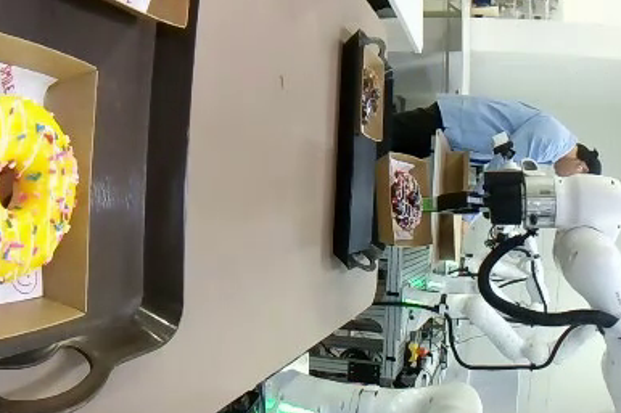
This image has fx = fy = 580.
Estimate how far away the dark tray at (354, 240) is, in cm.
99.1
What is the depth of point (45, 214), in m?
0.271
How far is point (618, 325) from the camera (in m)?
0.879
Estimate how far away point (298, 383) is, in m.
1.159
